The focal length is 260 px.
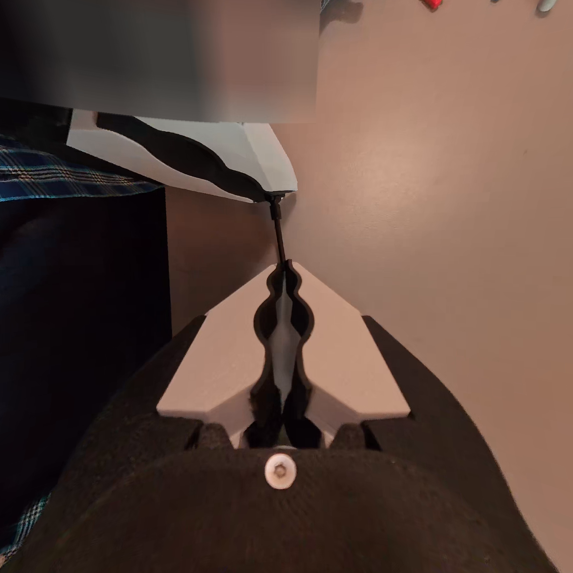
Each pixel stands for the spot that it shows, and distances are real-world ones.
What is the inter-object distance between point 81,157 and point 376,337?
140mm

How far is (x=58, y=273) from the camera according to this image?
0.144 metres

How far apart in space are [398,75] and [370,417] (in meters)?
0.194

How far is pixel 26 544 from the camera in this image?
4.3 centimetres

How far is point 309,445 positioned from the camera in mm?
138

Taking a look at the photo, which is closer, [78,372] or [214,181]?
[214,181]

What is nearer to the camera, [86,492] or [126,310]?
[86,492]

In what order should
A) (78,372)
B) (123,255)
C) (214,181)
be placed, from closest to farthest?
(214,181) → (78,372) → (123,255)

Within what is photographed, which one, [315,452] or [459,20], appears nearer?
[315,452]

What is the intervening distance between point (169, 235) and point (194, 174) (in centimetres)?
6.2

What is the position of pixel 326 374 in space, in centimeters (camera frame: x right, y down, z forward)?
(1.1, 2.4, 7.3)

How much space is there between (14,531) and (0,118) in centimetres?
19.6

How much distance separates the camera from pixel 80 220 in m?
0.156

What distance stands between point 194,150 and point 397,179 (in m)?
0.111

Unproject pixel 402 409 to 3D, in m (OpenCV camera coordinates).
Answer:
(0.028, 0.030, 0.065)

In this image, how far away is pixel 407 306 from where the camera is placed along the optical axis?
0.464ft

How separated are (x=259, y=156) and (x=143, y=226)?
0.108 metres

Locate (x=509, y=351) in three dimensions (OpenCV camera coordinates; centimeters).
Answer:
(10.9, 3.2, 13.0)

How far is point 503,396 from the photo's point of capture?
127 mm

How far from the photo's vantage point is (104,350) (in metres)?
0.159

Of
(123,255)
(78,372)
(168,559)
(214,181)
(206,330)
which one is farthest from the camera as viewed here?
(123,255)

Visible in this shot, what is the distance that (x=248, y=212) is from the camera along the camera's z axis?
0.546ft

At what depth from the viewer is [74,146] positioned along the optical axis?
4.18 inches
